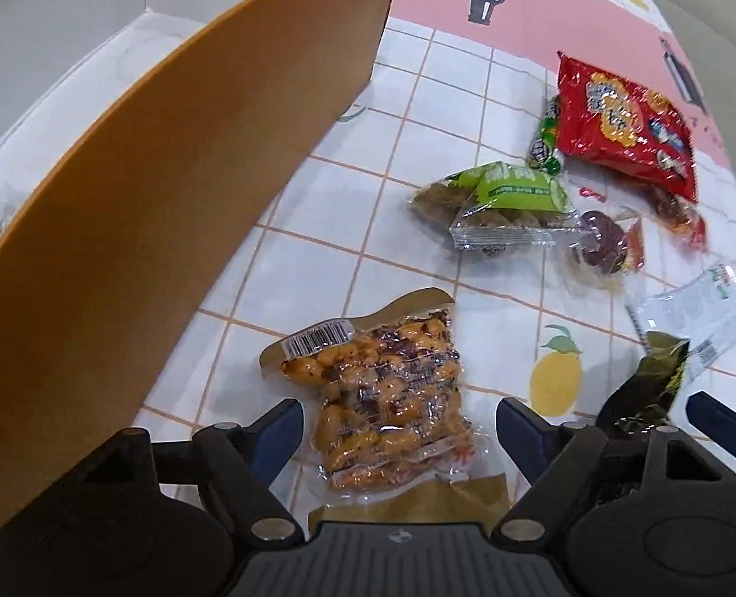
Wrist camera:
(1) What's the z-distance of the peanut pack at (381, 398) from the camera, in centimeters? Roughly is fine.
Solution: 16 cm.
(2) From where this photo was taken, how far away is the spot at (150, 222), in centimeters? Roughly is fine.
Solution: 11 cm.
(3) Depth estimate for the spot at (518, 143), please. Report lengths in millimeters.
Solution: 250 mm.
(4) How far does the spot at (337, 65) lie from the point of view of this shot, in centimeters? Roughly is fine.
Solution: 18 cm.
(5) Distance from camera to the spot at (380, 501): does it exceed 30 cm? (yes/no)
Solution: No.
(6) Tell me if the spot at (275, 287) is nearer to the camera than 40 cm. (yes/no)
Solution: Yes.
